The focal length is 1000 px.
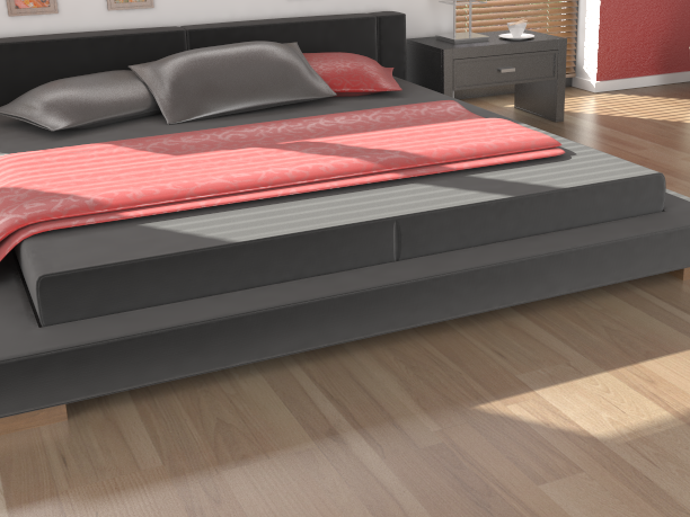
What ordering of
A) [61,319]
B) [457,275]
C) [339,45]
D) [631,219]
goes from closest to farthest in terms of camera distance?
[61,319]
[457,275]
[631,219]
[339,45]

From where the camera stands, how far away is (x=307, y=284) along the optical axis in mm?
2579

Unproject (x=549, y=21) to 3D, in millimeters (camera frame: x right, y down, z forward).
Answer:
(1183, -1370, 5688)

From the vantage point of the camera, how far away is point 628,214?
9.84 ft

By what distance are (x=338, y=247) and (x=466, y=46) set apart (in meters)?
2.37

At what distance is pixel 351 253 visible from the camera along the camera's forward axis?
105 inches

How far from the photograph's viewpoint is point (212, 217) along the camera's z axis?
2727 mm

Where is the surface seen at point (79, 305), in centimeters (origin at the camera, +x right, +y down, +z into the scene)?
(-62, 11, 241)

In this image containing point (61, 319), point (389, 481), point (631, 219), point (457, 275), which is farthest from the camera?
point (631, 219)

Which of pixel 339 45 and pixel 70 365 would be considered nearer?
pixel 70 365

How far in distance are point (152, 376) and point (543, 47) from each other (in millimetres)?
3155

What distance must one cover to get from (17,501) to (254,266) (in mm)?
804

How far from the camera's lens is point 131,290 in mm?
2450

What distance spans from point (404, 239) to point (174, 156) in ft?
3.08

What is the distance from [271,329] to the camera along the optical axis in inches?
96.7

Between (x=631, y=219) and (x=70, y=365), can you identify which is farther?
(x=631, y=219)

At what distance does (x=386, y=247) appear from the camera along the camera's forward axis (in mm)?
2693

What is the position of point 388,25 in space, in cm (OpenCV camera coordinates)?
(21, -112, 478)

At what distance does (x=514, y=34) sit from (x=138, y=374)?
3196mm

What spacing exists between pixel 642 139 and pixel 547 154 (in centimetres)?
169

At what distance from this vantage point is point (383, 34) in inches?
189

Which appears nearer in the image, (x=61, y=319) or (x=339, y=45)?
(x=61, y=319)

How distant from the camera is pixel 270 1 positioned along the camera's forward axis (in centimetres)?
472
